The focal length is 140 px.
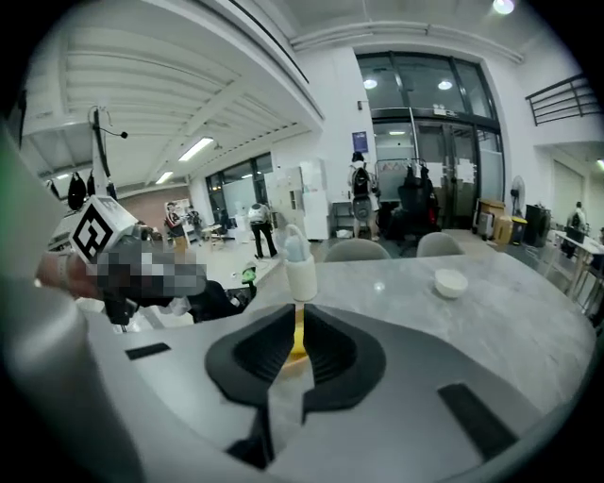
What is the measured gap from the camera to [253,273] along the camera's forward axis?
115.3 cm

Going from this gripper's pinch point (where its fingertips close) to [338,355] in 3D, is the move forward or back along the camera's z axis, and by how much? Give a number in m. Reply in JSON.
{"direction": "back", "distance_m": 0.044}

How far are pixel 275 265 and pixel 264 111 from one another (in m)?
2.982

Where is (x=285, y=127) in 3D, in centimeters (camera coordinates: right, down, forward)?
(-37.2, -260.5, 294.2)

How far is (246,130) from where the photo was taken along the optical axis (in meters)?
2.738

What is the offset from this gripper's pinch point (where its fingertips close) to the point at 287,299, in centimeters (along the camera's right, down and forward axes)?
(-3.5, 14.4, 30.9)

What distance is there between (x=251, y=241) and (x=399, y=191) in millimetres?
3873

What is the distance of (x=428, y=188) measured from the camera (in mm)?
1972

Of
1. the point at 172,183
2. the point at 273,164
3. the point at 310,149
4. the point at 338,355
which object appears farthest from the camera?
the point at 172,183

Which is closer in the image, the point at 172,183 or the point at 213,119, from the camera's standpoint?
the point at 213,119

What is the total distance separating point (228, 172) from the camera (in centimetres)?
424.2

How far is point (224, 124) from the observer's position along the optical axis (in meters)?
2.179

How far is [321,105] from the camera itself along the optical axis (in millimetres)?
2513

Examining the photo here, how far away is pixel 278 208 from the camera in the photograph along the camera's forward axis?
10.683 feet

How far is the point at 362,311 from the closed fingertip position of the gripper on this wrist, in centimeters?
31.5

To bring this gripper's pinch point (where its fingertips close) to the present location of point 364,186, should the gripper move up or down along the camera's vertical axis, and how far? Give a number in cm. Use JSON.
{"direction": "up", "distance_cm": 83.5}

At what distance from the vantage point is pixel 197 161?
3.643 meters

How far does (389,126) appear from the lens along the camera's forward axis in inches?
92.70

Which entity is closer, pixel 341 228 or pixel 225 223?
pixel 341 228

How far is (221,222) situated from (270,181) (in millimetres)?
2578

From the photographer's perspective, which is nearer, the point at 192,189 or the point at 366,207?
the point at 366,207

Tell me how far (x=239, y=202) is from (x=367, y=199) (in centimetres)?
378.6

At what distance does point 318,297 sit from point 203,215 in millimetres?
5501

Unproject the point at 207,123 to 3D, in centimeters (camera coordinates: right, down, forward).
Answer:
(-173.7, -208.8, 193.1)

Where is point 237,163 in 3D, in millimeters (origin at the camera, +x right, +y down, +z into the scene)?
(-2016, -2287, 4017)

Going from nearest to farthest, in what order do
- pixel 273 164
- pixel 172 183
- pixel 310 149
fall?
pixel 310 149 < pixel 273 164 < pixel 172 183

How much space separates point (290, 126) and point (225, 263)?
140.39 inches
